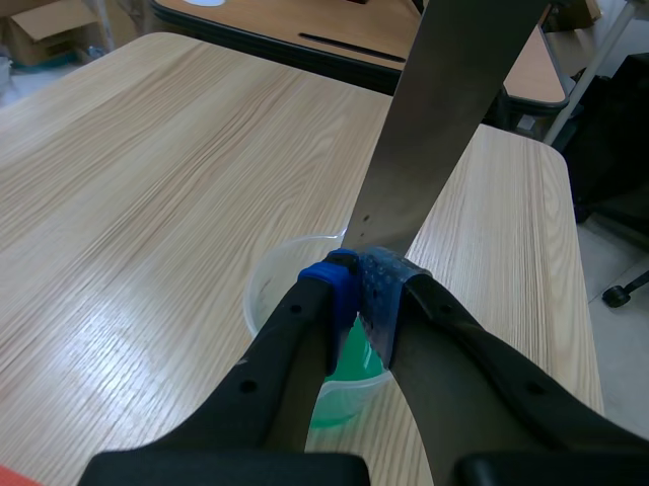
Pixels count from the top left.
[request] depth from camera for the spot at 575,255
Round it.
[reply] 38 centimeters
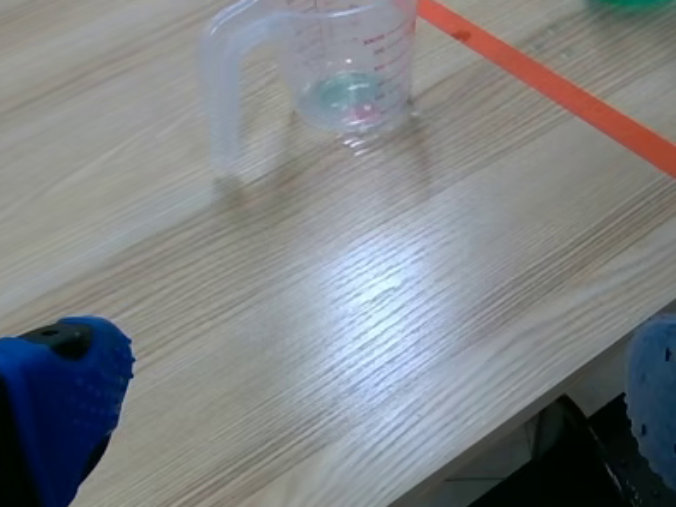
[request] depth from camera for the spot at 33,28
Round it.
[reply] 54 centimeters
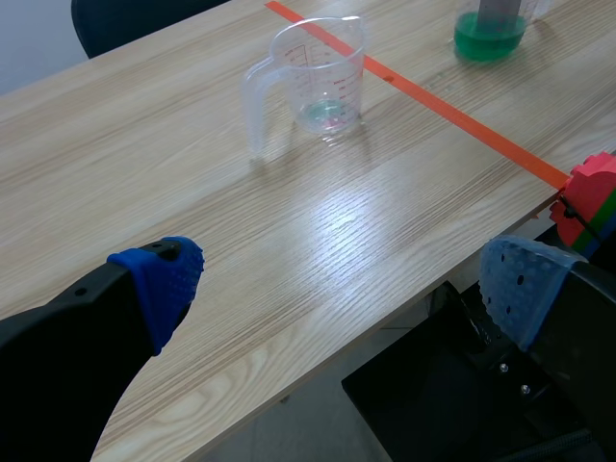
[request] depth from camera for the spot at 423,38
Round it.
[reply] 49 centimeters
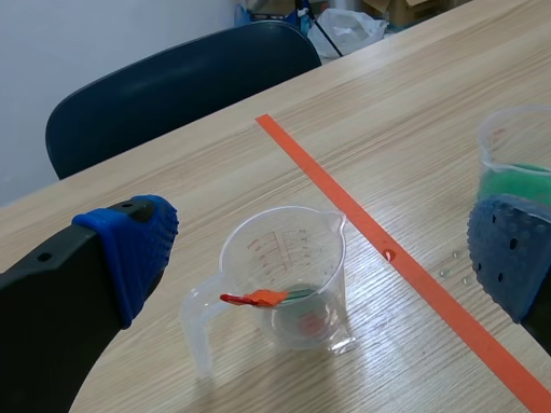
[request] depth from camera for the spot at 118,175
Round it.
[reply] 58 centimeters
